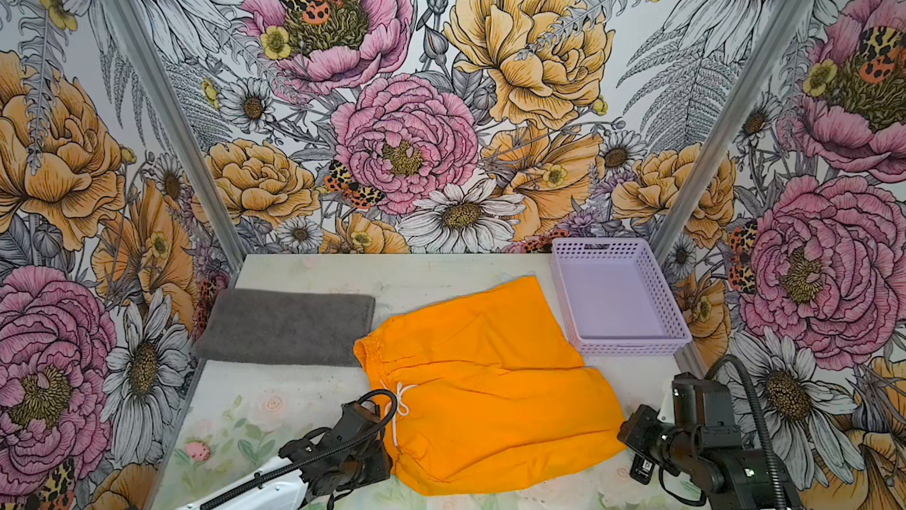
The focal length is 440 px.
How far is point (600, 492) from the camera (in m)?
0.836
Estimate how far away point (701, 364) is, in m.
1.076
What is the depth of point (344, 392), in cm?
97.6
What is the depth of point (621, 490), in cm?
84.2
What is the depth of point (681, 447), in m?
0.580
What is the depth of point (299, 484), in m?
0.572
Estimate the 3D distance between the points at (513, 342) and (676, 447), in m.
0.488
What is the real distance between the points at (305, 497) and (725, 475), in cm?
51.2
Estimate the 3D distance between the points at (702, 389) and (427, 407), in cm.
53.0
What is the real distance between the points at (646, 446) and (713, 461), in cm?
15.2
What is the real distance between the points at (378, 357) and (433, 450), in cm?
23.6
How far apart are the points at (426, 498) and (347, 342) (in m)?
0.379
